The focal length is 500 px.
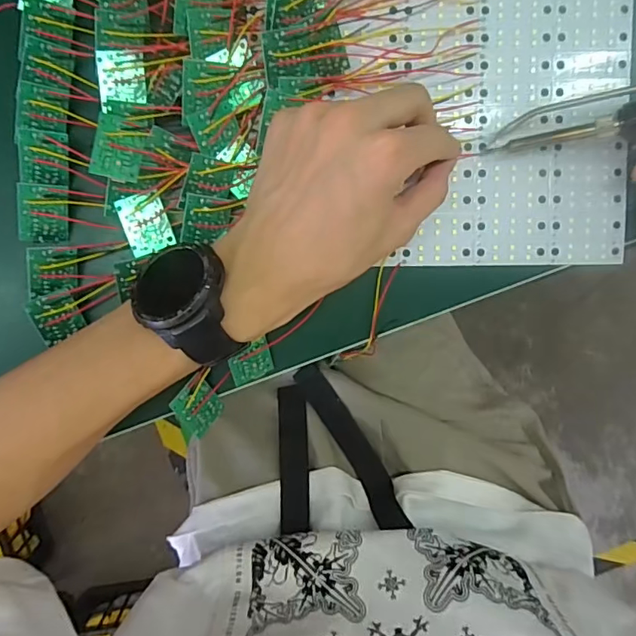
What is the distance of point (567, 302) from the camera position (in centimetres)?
106.8

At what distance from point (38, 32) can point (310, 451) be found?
1.174 feet

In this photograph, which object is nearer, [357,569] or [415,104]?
[415,104]

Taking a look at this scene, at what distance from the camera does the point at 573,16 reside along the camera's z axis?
0.294m

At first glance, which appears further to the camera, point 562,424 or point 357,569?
point 562,424

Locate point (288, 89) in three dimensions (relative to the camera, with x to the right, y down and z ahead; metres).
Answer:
(-0.017, -0.130, 0.273)

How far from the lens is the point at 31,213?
277mm

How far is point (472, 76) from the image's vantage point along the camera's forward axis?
29.6cm

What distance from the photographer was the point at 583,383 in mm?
1122

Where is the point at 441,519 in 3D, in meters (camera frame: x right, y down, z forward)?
(0.095, 0.155, 0.417)

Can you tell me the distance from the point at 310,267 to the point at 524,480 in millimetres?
323

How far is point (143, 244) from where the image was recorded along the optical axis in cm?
28.6

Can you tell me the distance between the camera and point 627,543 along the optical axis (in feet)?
3.969

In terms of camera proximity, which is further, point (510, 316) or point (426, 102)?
point (510, 316)

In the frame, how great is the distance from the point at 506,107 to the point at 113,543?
113.9 cm

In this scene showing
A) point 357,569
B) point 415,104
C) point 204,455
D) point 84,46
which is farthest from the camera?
point 204,455

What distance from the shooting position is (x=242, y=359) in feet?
0.990

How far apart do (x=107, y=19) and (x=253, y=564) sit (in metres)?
0.364

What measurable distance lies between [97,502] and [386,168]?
1083mm

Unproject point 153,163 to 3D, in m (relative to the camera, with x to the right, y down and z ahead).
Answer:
(-0.095, -0.090, 0.278)

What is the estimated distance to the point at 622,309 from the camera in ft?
3.681

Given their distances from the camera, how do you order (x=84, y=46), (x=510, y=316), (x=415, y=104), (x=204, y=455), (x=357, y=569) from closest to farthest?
(x=415, y=104) → (x=84, y=46) → (x=357, y=569) → (x=204, y=455) → (x=510, y=316)

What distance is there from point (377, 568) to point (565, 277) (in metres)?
0.867
